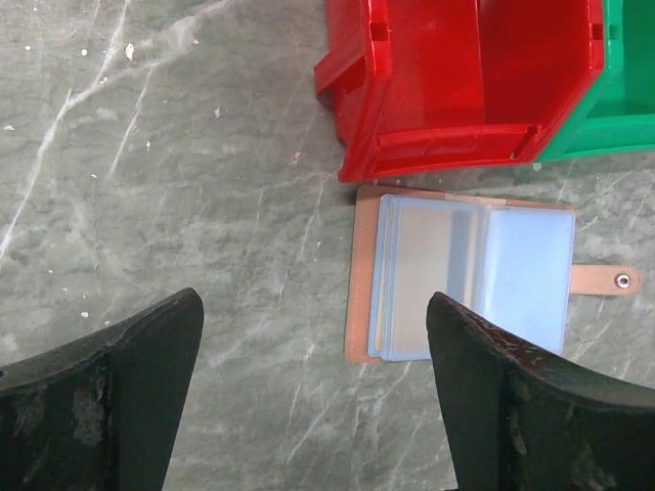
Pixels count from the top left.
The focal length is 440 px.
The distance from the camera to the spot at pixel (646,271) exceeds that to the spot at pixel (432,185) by 6.4 cm.
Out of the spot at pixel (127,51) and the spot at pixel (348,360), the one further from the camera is the spot at pixel (348,360).
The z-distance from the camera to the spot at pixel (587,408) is 5.8 cm.
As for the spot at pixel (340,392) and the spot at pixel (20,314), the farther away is the spot at pixel (340,392).
